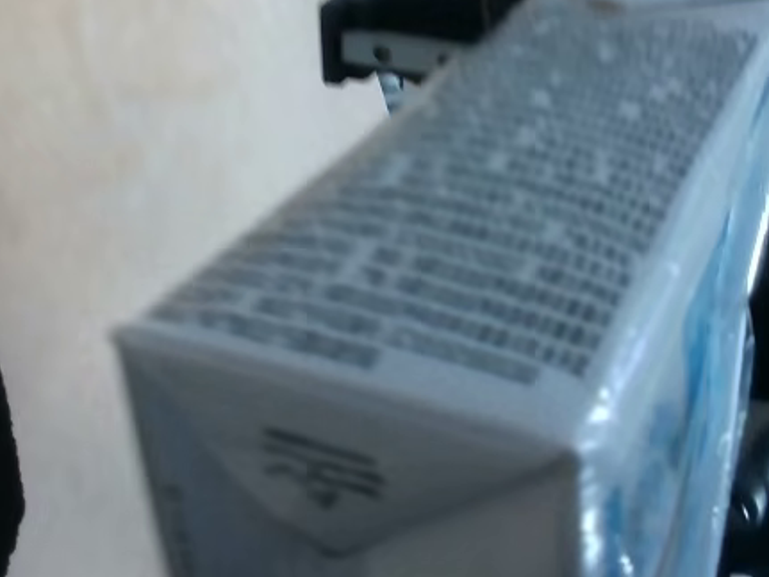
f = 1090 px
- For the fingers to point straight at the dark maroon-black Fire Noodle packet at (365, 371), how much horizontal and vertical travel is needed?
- Can't see any dark maroon-black Fire Noodle packet.
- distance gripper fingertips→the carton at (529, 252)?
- About 3.7 centimetres.
